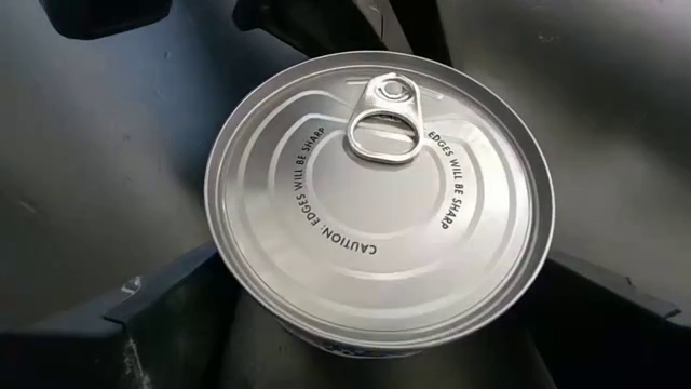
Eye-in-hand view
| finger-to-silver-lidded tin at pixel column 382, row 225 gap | 0.030 meters |
